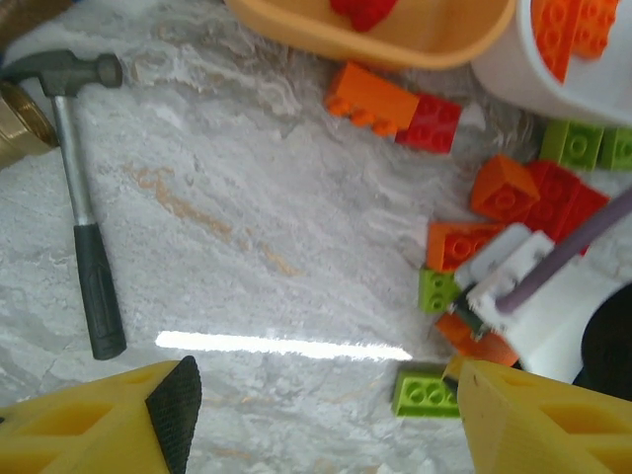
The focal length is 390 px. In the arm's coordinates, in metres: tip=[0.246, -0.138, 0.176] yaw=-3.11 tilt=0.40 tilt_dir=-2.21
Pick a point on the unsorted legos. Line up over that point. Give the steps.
Unsorted legos: at (513, 197)
Going straight down, the gripper lands at: (261, 258)
Gap right in the picture ≈ 0.167 m
Gap up in the picture ≈ 0.039 m
Picture right, in the arm's axes = (cos(yaw), sin(yaw)) = (cos(-3.11), sin(-3.11)) = (-1.000, -0.032)
Picture up, in the arm's axes = (-sin(yaw), cos(yaw)) = (0.032, -1.000)
Move = gap right × picture right + gap up × picture up = 0.167 × (-1.000, -0.032) + 0.039 × (0.032, -1.000) = (-0.166, -0.044) m
Goal = tip + move = (0.246, -0.138) + (-0.166, -0.044) = (0.080, -0.182) m
Distance to move = √((-0.166)² + (-0.044)²) = 0.172 m
Lined up already (within 0.02 m)? 0.172 ≥ 0.02, so no
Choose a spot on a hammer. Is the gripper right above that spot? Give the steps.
Hammer: at (84, 227)
Going straight down, the gripper lands at: (261, 258)
Gap right in the picture ≈ -0.099 m
Gap up in the picture ≈ 0.024 m
Picture right, in the arm's axes = (cos(yaw), sin(yaw)) = (cos(-3.11), sin(-3.11)) = (-1.000, -0.032)
Picture up, in the arm's axes = (-sin(yaw), cos(yaw)) = (0.032, -1.000)
Move = gap right × picture right + gap up × picture up = -0.099 × (-1.000, -0.032) + 0.024 × (0.032, -1.000) = (0.100, -0.021) m
Goal = tip + move = (0.246, -0.138) + (0.100, -0.021) = (0.346, -0.159) m
Distance to move = √(0.100² + (-0.021)²) = 0.102 m
Lined up (within 0.02 m)? 0.102 ≥ 0.02, so no
